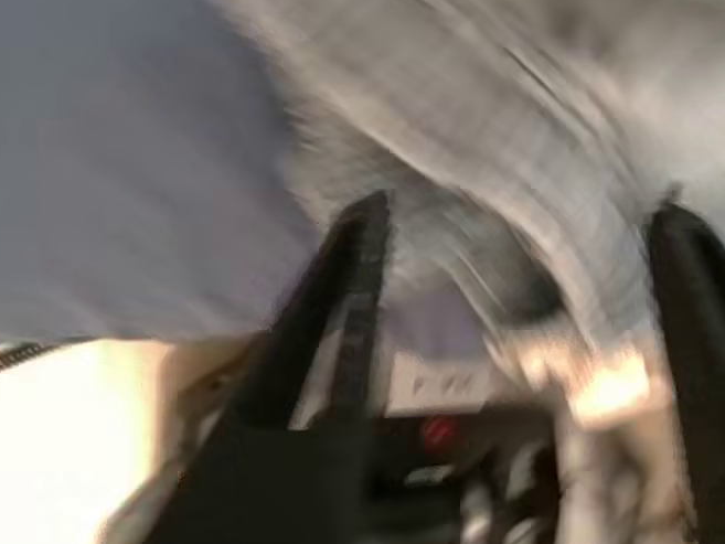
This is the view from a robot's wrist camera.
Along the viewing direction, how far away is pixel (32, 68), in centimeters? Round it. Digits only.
24

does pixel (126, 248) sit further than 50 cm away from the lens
No.

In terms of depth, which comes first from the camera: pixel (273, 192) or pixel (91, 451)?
pixel (273, 192)

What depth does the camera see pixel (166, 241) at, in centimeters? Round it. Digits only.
28

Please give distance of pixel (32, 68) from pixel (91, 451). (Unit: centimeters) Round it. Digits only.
74

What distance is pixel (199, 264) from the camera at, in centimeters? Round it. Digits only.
28

